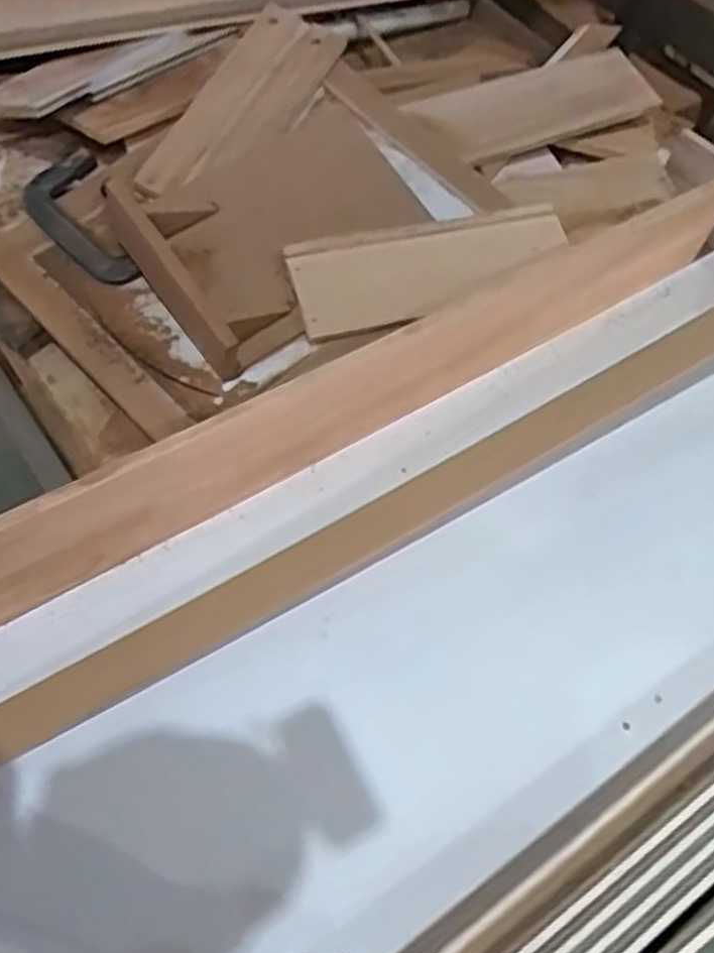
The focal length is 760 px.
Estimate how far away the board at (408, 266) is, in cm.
85.5
